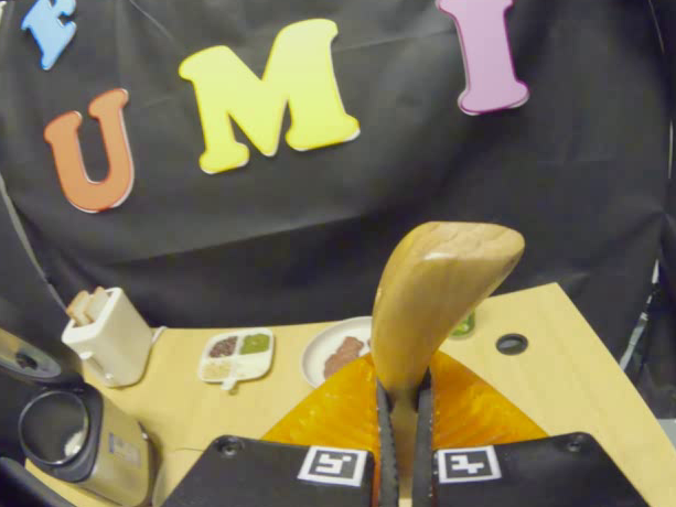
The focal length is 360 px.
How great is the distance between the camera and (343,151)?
70.8 cm

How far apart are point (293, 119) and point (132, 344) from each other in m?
0.656

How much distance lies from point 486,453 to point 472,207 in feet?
2.438

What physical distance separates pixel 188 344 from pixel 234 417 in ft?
0.956

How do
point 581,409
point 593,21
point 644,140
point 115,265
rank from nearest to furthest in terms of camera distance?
point 581,409 < point 593,21 < point 644,140 < point 115,265

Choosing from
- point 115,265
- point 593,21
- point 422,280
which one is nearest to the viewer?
point 422,280

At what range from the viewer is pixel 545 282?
0.802 metres

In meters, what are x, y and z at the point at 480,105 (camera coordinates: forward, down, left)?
(0.627, -0.343, -0.286)

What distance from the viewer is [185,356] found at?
0.721 m

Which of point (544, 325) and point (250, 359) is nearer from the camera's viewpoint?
point (544, 325)

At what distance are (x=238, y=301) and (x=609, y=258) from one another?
0.966 metres

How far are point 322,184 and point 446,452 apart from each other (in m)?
0.709

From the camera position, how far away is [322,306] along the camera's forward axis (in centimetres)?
87.0

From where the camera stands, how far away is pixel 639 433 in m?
0.271

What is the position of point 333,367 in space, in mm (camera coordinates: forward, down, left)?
(587, 224, 13)

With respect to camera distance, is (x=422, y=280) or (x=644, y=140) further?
(x=644, y=140)

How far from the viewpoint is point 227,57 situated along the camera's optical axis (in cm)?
62.9

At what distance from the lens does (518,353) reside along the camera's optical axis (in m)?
0.498

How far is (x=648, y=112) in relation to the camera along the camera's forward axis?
0.528m

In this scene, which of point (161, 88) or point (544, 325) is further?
point (161, 88)

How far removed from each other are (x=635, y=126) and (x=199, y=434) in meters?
1.156

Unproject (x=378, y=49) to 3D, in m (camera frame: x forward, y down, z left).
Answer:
(0.602, -0.463, -0.068)

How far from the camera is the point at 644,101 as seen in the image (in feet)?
1.703
